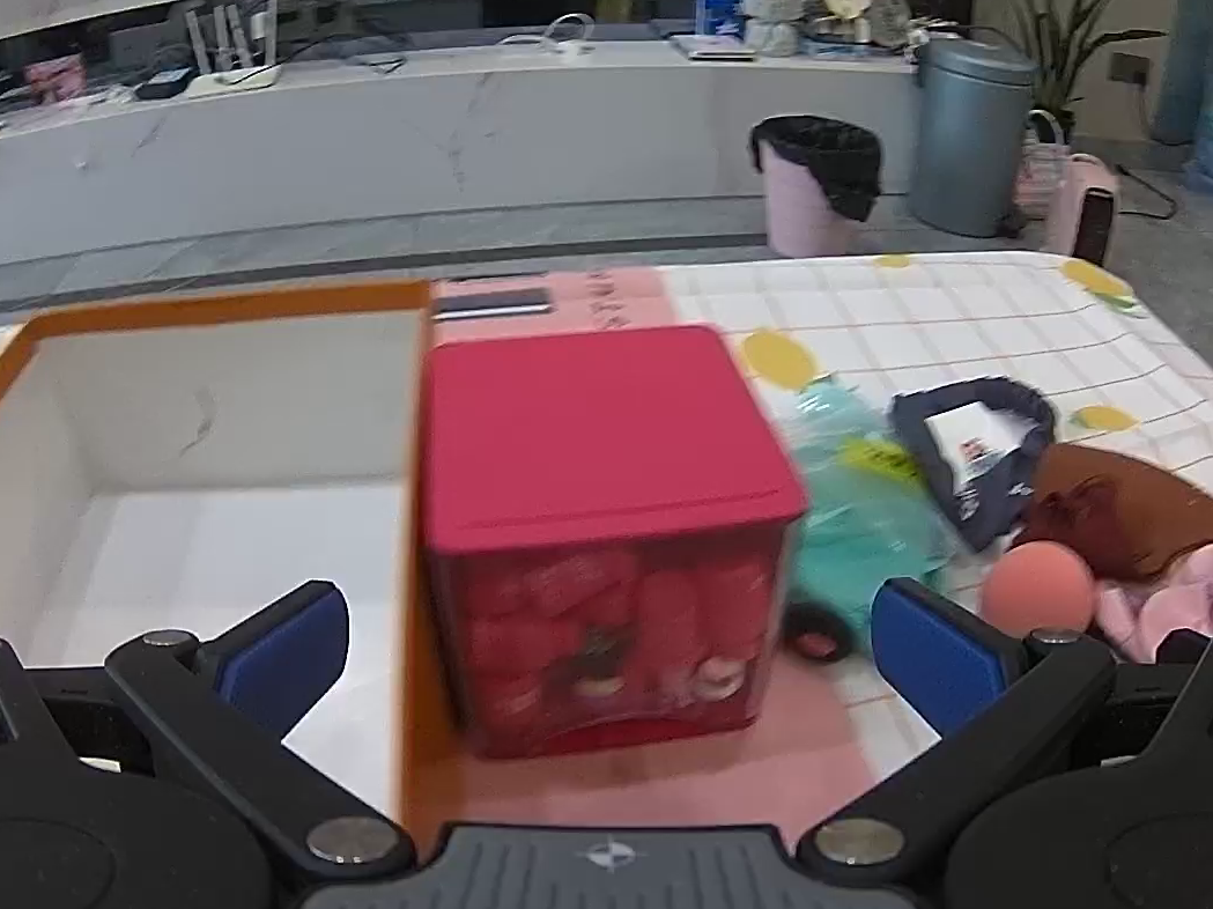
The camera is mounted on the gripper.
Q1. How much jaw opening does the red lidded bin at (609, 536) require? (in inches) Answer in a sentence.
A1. The physical width of the red lidded bin at (609, 536) comes out to 4.5 in.

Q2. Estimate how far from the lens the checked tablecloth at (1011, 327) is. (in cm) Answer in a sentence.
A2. The checked tablecloth at (1011, 327) has a depth from the camera of 58.7 cm.

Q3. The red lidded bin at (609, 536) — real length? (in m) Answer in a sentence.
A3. The real-world length of the red lidded bin at (609, 536) comes to approximately 0.163 m.

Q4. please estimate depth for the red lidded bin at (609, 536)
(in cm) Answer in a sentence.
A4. Along the camera's viewing axis, the red lidded bin at (609, 536) is 25.6 cm out.

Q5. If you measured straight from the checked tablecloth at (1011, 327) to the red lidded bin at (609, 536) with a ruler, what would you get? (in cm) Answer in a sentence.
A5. A straight line from the checked tablecloth at (1011, 327) to the red lidded bin at (609, 536) would be 45.2 cm long.

